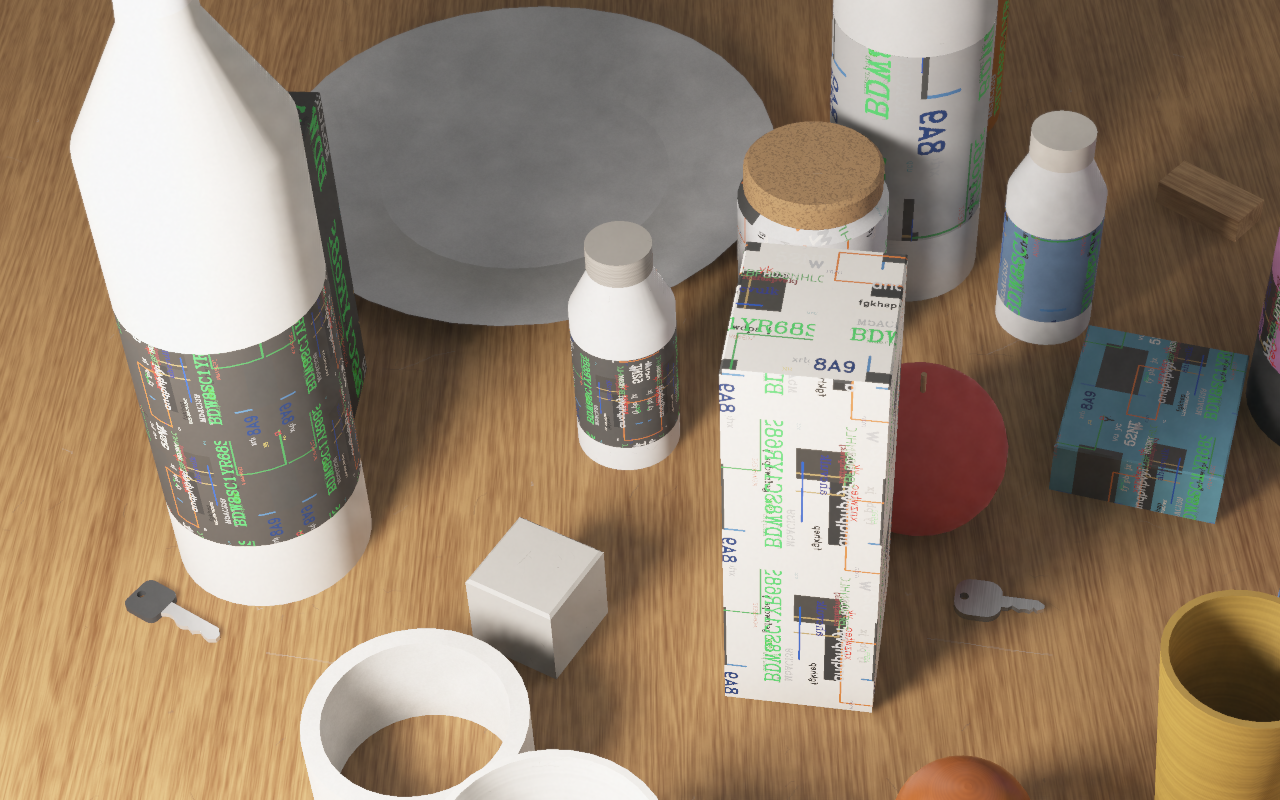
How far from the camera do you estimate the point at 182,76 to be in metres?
0.827

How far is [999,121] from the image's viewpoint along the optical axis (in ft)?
4.032

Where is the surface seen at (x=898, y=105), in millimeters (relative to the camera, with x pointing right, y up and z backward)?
(120, 136, -1044)

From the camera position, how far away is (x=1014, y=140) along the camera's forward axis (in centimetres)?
121.7

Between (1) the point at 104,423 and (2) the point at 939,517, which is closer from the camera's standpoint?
(2) the point at 939,517

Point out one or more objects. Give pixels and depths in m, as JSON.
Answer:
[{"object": "plate", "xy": [530, 157], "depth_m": 1.216}]

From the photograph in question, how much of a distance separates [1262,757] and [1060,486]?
0.224 meters

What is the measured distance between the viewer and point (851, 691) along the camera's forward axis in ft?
3.085

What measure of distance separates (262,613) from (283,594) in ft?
0.042

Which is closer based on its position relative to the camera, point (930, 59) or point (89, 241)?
point (930, 59)

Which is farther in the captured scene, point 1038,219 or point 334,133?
point 334,133

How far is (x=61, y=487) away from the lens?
1.060 meters

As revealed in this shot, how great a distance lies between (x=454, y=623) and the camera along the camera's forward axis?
99.2cm

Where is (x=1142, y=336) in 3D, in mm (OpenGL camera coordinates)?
(237, 30, -1062)

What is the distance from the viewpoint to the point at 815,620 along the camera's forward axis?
35.90 inches

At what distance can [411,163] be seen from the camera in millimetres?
1216

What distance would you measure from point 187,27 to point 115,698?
308 millimetres

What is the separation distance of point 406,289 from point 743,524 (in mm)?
314
